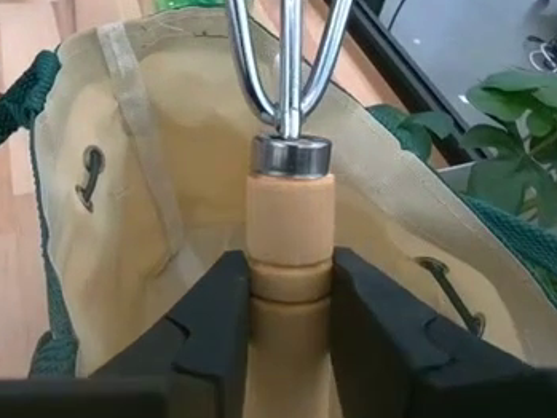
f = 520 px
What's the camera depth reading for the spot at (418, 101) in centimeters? 40.5
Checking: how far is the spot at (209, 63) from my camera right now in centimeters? 18.5
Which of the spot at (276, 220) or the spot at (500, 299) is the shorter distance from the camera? spot at (276, 220)
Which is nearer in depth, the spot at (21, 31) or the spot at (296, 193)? spot at (296, 193)
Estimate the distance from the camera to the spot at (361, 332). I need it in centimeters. 8.2
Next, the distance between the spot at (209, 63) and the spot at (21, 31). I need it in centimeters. 27.3
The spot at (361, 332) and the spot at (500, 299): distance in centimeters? 8.4
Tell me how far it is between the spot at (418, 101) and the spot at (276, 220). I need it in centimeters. 34.1
